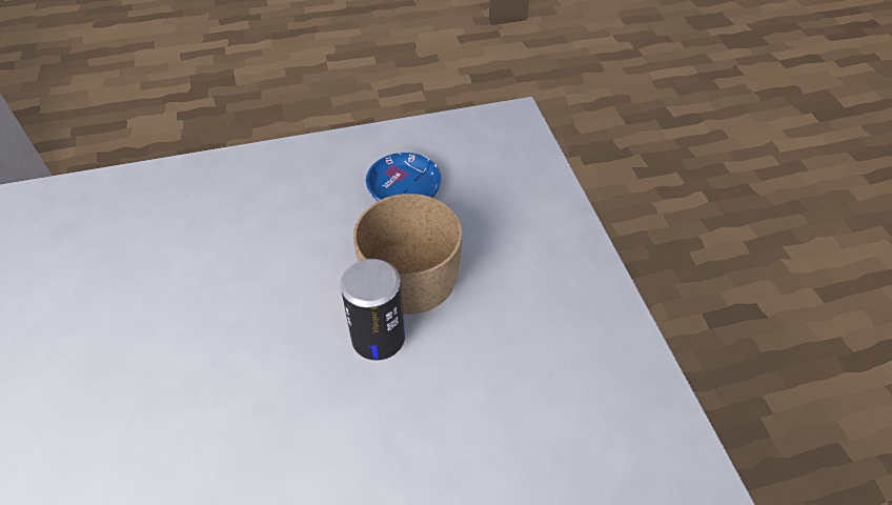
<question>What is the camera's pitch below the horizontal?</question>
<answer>51 deg</answer>
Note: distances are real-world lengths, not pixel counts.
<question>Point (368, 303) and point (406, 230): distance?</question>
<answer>8.5 in</answer>
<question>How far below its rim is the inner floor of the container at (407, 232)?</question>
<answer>3.3 in</answer>
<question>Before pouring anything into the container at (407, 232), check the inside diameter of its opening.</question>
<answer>5.0 in</answer>
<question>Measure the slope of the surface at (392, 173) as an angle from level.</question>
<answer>1 deg</answer>
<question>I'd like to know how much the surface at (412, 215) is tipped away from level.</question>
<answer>88 deg</answer>
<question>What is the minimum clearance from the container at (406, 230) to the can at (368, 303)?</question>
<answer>0.2 in</answer>
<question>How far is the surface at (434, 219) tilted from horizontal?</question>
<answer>88 deg</answer>
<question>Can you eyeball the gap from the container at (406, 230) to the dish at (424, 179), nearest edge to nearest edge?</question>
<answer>1.8 in</answer>
